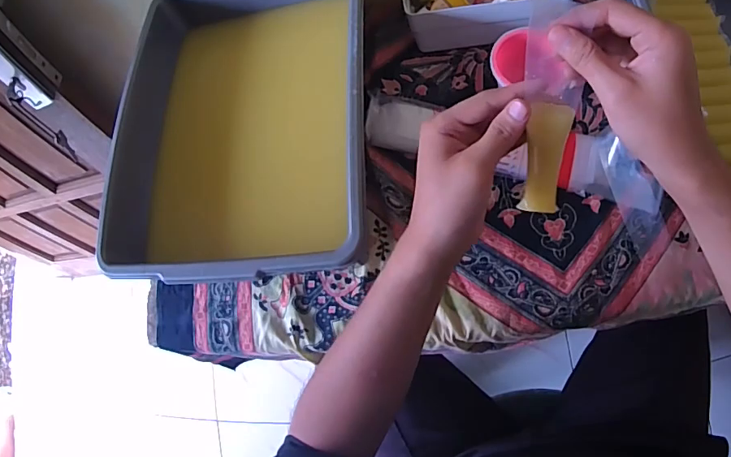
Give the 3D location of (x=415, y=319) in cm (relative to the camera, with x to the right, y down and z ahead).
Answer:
(3.5, 6.8, 36.8)

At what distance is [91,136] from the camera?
0.77 meters

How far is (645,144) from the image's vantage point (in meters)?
0.25

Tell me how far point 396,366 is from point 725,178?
273 mm

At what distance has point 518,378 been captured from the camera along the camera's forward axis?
106.8 centimetres

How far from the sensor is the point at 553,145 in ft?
1.12

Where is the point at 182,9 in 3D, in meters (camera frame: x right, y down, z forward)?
(-0.270, -0.283, 0.613)

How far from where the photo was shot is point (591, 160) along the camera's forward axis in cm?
49.0

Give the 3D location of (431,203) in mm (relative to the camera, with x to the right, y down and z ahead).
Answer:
(44, -17, 330)

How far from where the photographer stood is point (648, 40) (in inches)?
9.03

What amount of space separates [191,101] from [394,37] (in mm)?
277

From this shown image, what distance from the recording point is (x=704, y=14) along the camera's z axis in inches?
18.13

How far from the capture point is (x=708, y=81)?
45.1 cm

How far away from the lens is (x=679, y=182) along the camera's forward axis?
0.825 feet
